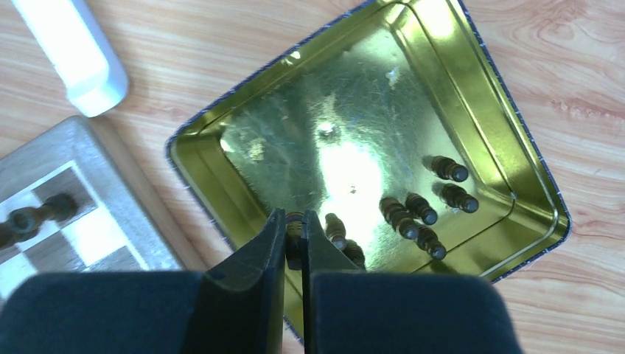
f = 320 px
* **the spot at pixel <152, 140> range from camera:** 22cm
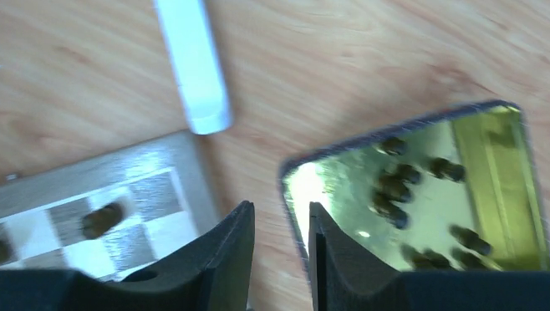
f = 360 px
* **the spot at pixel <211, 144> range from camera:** 28cm
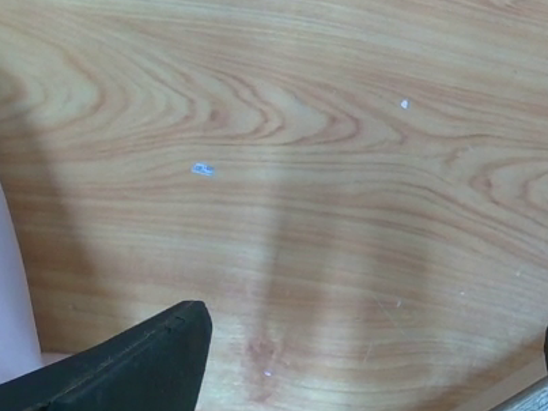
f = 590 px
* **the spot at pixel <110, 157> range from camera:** 25cm
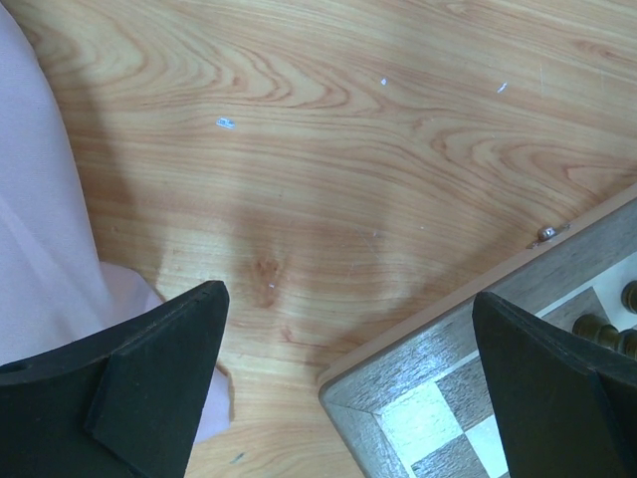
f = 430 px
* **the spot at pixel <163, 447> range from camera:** 11cm
